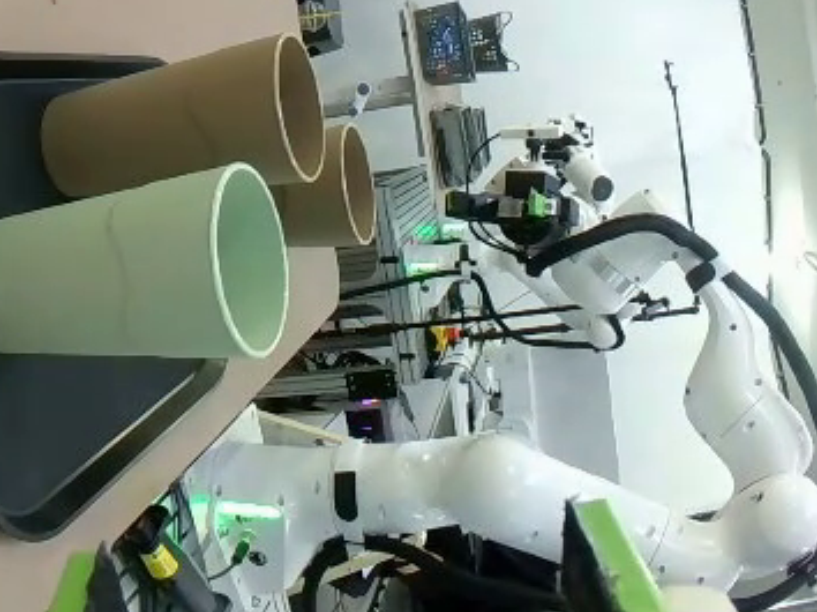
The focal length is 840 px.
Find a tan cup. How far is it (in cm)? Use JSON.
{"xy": [215, 109], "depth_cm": 43.9}
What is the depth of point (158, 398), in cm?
58.1
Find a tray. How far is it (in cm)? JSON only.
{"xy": [45, 428], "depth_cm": 44.2}
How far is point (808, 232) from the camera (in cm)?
364.5
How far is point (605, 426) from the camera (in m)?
2.458
